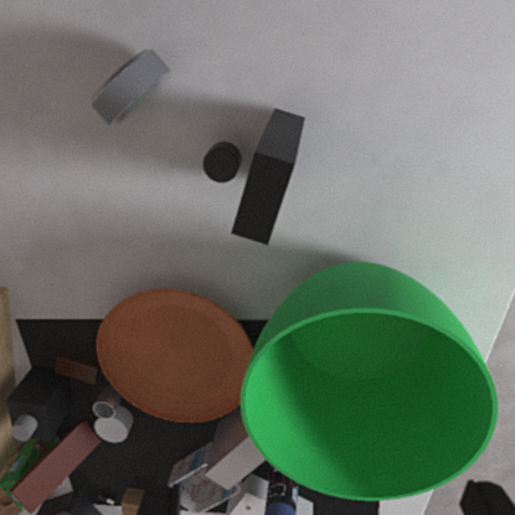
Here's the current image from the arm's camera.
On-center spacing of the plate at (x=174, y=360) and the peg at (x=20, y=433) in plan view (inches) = 9
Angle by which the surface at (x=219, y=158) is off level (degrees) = 0
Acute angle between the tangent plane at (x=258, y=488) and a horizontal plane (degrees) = 90
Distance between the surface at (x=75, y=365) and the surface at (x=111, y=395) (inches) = 3
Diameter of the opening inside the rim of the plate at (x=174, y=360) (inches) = 9
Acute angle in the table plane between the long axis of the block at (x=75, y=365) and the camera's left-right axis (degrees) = 15
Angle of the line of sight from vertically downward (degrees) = 28
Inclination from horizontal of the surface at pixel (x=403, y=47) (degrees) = 0
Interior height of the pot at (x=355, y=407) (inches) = 6
